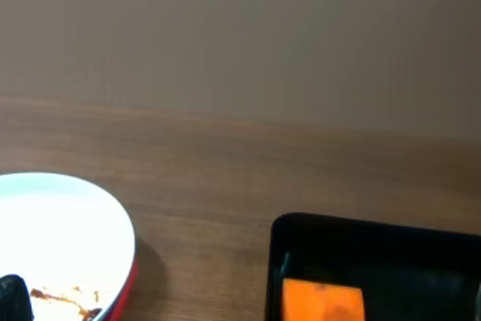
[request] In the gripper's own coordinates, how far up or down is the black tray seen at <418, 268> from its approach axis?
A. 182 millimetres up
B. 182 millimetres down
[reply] B.
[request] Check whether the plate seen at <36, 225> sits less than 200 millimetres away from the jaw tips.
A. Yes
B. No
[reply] B.
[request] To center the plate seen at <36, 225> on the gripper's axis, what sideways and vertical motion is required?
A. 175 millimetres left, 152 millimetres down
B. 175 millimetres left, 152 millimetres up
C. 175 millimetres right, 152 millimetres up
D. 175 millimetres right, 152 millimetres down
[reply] A.
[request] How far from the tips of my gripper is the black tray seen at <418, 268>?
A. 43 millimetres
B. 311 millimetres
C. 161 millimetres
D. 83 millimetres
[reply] B.
